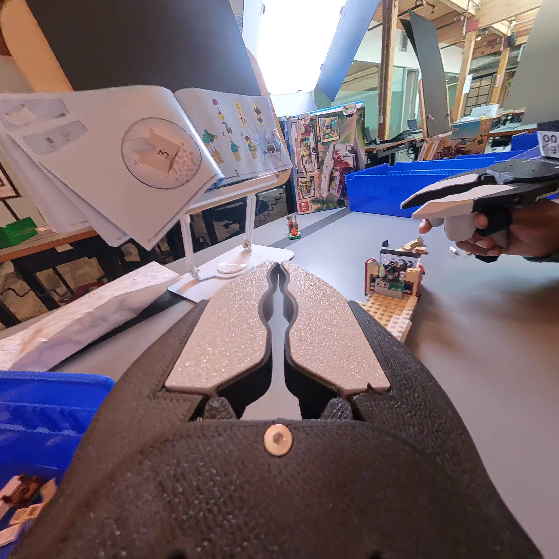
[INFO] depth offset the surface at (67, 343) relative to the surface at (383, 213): -32.8 cm.
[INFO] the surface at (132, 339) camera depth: 33.2 cm.
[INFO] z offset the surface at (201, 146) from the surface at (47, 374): 14.6 cm.
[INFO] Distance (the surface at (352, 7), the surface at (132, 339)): 81.7 cm.
